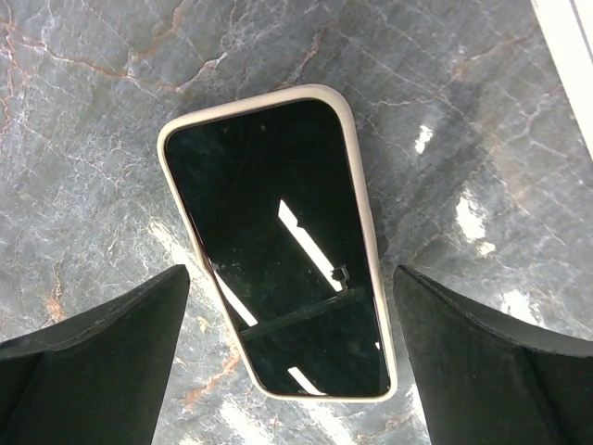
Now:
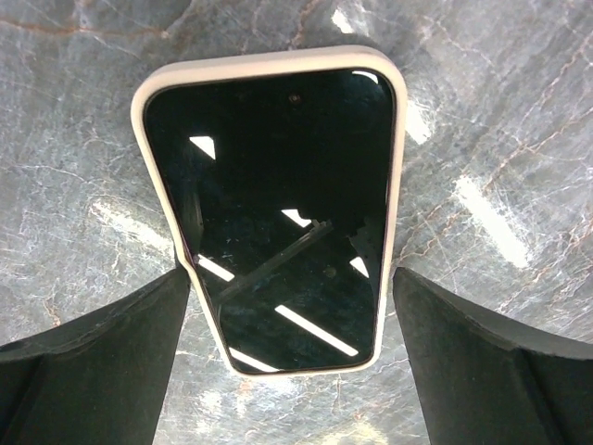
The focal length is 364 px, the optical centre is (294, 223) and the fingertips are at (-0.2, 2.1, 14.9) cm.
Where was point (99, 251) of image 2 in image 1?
[102, 233]
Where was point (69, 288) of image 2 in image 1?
[74, 258]
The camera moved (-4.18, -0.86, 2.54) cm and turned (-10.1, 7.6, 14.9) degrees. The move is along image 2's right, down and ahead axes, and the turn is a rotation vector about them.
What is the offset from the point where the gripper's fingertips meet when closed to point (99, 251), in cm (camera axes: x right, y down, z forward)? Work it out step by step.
Same point in image 1: (102, 233)
Lens distortion: small
Without the rotation = (102, 233) rotated by (10.1, -7.6, -14.9) degrees = (38, 227)
Disparity in x = 38 - 99 = -61 px
Pixels from centre = 38 - 294 = -256 px
Depth = (focal length · move right - pixels from centre · move ahead) / disparity = (364 · (-4.18) - (-256) · 2.54) / (-61) = (-1521.52 - (-650.24)) / (-61) = -871.28 / (-61) = 14.3 cm
Right of the camera = (x - centre x) · depth / focal length = (99 - 294) · 14.3 / 364 = -7.7 cm
Down from the camera = (y - centre y) · depth / focal length = (251 - 223) · 14.3 / 364 = 1.1 cm
From the fingertips = (right, down, depth) - fingertips = (-7.7, 1.1, 14.3) - (-0.2, 2.1, 14.9) = (-7.5, -1.0, -0.6) cm
Would the fingertips close on that exact spot? no
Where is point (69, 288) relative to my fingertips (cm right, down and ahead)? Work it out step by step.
Same point in image 1: (74, 258)
Lens distortion: small
Without the rotation = (74, 258) rotated by (10.1, -7.6, -14.9) degrees = (17, 261)
Disparity in x = 17 - 69 = -52 px
Pixels from centre = 17 - 294 = -277 px
Depth = (focal length · move right - pixels from centre · move ahead) / disparity = (364 · (-4.18) - (-277) · 2.54) / (-52) = (-1521.52 - (-703.58)) / (-52) = -817.94 / (-52) = 15.7 cm
Right of the camera = (x - centre x) · depth / focal length = (69 - 294) · 15.7 / 364 = -9.7 cm
Down from the camera = (y - centre y) · depth / focal length = (288 - 223) · 15.7 / 364 = 2.8 cm
From the fingertips = (right, down, depth) - fingertips = (-9.7, 2.8, 15.7) - (-0.2, 2.1, 14.9) = (-9.5, 0.7, 0.8) cm
Would the fingertips close on that exact spot? no
